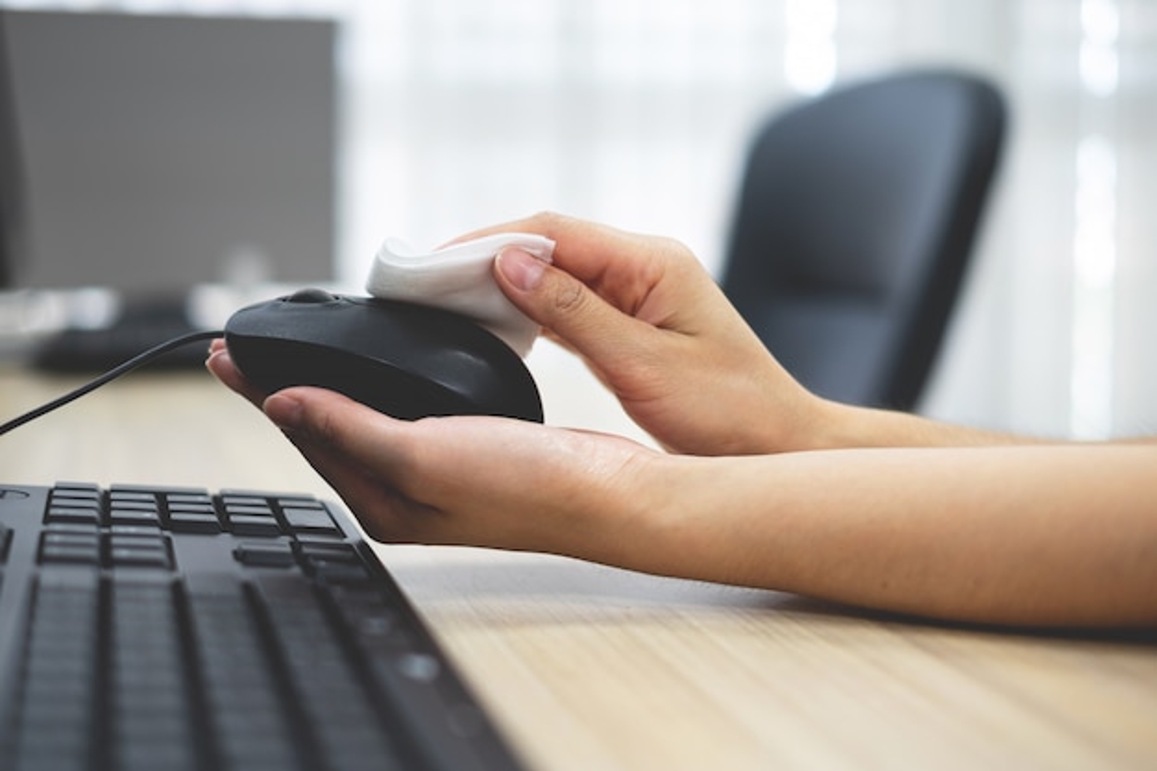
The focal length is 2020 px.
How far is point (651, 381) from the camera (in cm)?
78.3
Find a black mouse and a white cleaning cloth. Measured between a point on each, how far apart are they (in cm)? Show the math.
Black mouse: pixel (381, 355), depth ≈ 68.6 cm
White cleaning cloth: pixel (459, 281), depth ≈ 70.9 cm
Gap across the image ≈ 3.6 cm
Depth gap = 70.9 - 68.6 = 2.3 cm
Total distance = sqrt(gap across the image^2 + depth gap^2) = sqrt(3.6^2 + 2.3^2) = 4.3 cm
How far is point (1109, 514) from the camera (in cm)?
62.8
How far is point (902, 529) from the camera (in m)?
0.643
